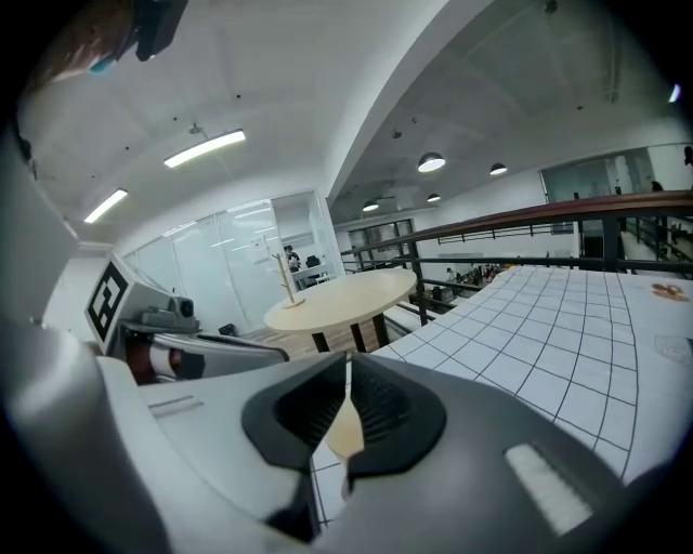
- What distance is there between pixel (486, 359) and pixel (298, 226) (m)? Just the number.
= 3.584
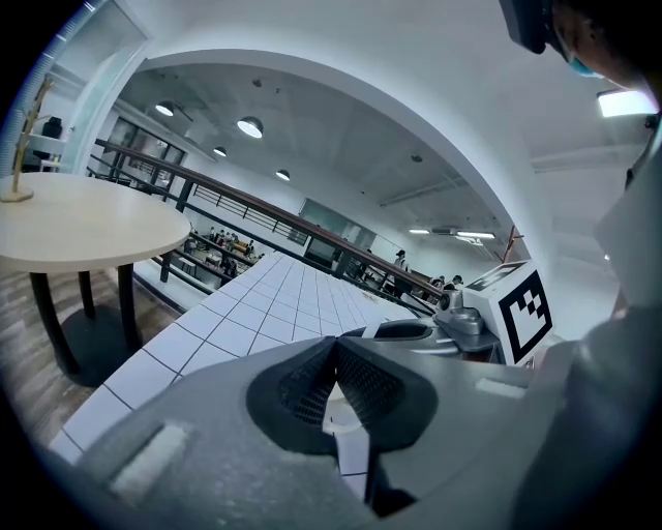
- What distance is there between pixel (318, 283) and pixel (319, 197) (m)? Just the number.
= 5.057
